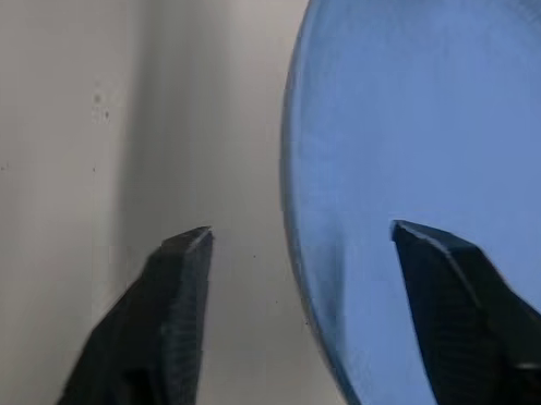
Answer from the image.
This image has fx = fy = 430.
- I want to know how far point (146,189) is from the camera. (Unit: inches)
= 7.1
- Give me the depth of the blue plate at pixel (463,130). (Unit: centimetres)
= 15.4
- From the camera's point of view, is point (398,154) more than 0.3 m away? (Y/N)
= N
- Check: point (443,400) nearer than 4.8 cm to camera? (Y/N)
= N
